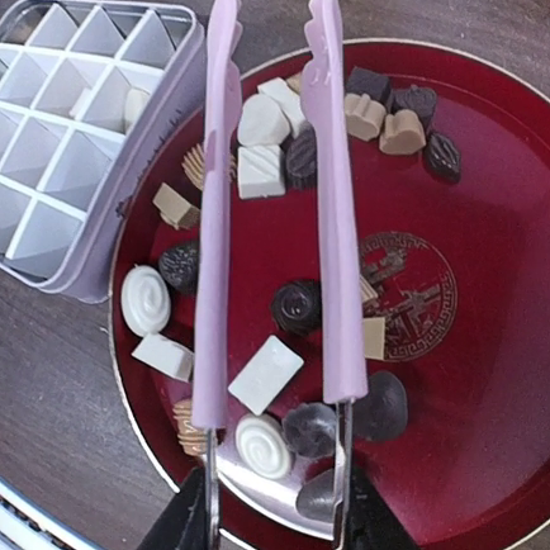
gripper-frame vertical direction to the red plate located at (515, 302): down
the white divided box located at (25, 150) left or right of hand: left
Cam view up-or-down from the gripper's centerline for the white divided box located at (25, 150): up
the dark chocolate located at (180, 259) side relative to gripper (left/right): left
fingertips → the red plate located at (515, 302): 7.1 inches
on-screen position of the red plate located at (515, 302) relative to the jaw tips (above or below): above
